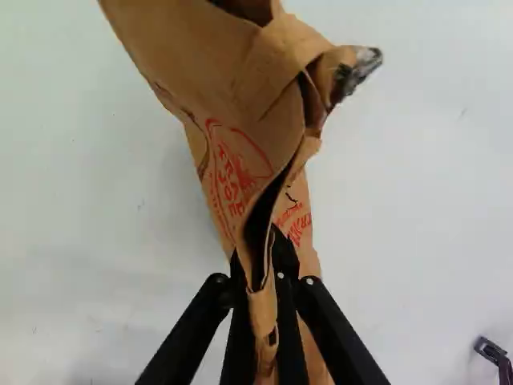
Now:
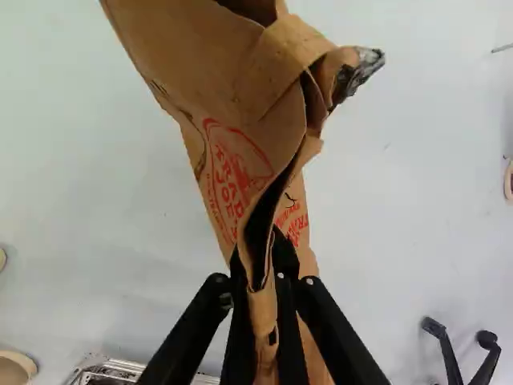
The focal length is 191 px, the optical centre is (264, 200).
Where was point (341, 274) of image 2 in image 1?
[387, 291]
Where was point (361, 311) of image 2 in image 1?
[407, 336]
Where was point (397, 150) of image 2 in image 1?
[480, 117]
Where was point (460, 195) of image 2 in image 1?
out of view
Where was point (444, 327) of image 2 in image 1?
[504, 353]
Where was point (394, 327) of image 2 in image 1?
[444, 352]
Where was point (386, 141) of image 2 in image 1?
[467, 103]
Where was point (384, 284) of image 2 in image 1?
[440, 302]
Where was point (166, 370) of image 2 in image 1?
on the gripper
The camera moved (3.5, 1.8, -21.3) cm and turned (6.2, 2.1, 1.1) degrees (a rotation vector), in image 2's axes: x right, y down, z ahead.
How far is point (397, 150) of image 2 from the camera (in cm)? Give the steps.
Same point in image 1: (480, 117)
Lens distortion: too large to triangulate
Depth by eye ≈ 75.7 cm
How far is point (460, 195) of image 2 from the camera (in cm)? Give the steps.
Same point in image 1: out of view, so can't triangulate
Depth by eye ≈ 82.5 cm
